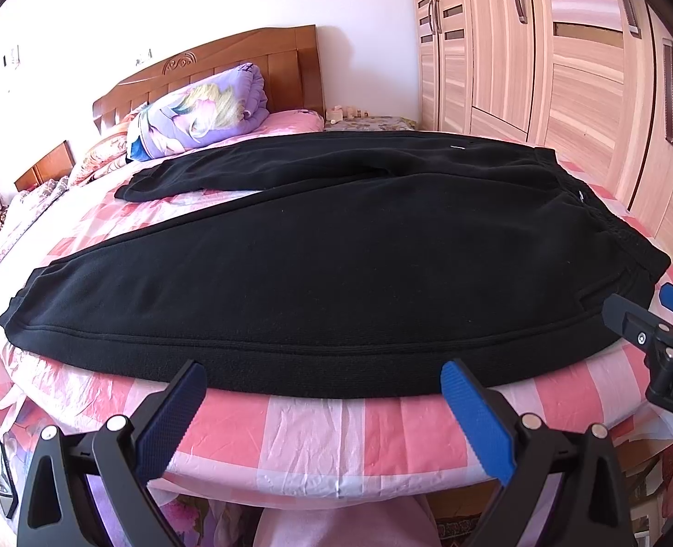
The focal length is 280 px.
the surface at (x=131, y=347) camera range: 6.8 inches
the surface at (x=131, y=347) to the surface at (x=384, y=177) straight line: 12.1 inches
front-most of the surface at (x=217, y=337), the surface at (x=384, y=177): the surface at (x=217, y=337)
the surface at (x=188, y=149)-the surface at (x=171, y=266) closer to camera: the surface at (x=171, y=266)
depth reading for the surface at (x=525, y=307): 6.6 inches
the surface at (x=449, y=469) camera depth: 4.4 inches
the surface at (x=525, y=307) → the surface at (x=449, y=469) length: 4.8 inches
